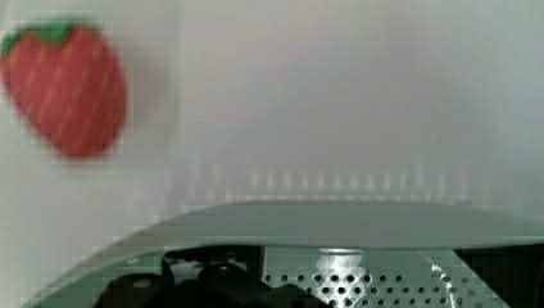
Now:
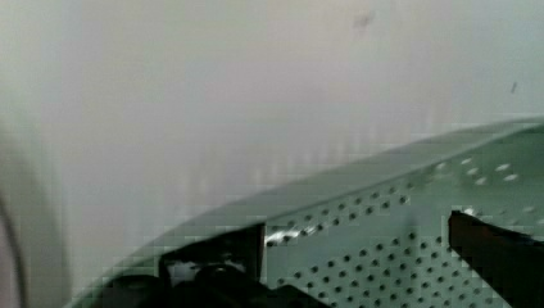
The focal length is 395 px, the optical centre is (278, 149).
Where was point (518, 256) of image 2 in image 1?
on the gripper
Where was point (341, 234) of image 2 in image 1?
out of view
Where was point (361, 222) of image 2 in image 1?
out of view
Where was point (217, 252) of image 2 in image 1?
on the gripper
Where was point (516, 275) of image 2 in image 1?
on the gripper
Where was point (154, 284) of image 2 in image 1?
on the gripper
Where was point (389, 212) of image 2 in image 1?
out of view
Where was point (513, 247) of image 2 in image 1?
on the gripper
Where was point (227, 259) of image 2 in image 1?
on the gripper
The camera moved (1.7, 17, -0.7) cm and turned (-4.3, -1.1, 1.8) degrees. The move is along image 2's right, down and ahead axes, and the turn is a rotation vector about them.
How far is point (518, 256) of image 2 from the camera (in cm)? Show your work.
In image 1: it moves with the camera, so can't triangulate
Depth by eye ≈ 12.5 cm
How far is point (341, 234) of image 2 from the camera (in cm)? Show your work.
In image 1: out of view, so can't triangulate
Depth by eye ≈ 18.8 cm
